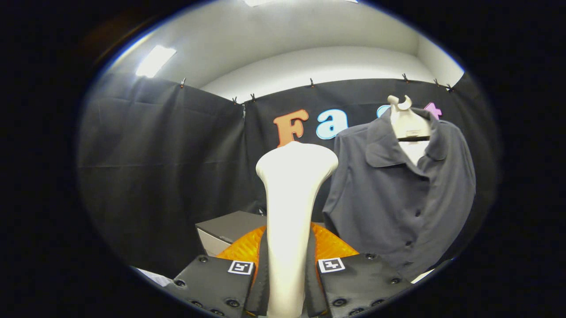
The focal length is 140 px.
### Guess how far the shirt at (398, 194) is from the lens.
23.6 cm

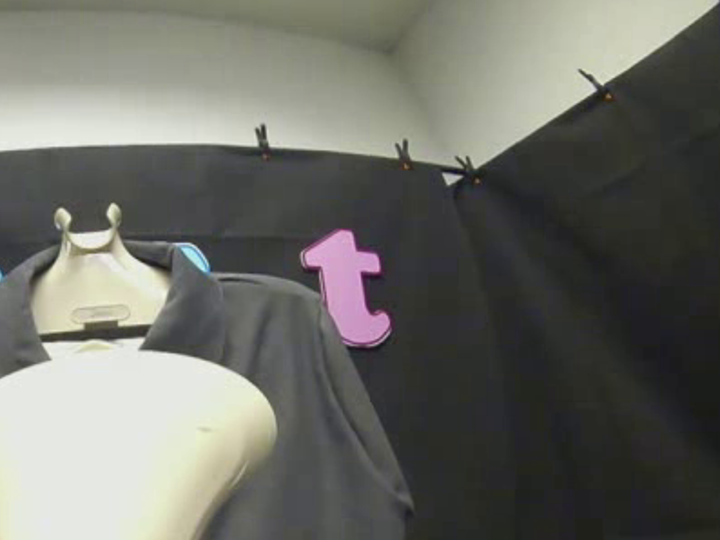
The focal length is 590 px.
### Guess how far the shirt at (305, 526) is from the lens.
42.2 cm

